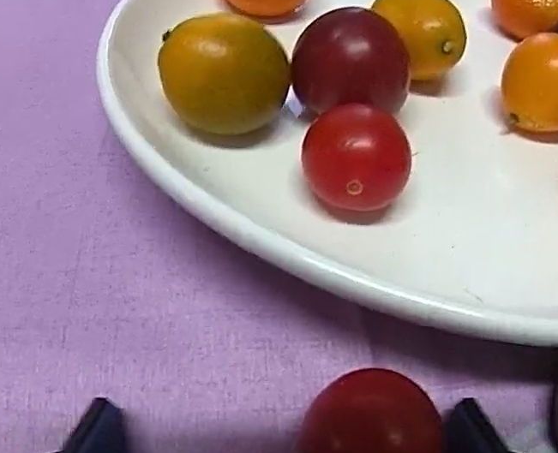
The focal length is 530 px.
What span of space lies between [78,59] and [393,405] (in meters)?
0.19

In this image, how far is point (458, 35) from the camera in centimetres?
17.4

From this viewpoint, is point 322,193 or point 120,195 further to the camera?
point 120,195

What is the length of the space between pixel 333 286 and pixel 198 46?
84 millimetres

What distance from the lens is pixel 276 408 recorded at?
11.9 cm

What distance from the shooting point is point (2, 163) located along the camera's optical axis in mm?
170

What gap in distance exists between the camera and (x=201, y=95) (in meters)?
0.15

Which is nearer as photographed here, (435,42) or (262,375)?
(262,375)

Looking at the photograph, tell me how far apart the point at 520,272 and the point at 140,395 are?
0.11 metres

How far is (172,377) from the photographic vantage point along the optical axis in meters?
0.12

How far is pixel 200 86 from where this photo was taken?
0.15m

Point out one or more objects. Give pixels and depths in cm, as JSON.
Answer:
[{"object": "white oval plate", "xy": [460, 268], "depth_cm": 13.7}, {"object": "red tomato", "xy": [369, 438], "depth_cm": 9.1}]

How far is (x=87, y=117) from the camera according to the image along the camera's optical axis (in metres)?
0.18

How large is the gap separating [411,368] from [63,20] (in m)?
0.23

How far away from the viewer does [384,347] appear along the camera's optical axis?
0.423ft

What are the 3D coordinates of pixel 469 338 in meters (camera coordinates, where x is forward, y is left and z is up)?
(0.131, -0.050, -0.029)

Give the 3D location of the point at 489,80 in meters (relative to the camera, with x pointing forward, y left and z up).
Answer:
(0.201, -0.087, 0.062)

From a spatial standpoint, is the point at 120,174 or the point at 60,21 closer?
the point at 120,174
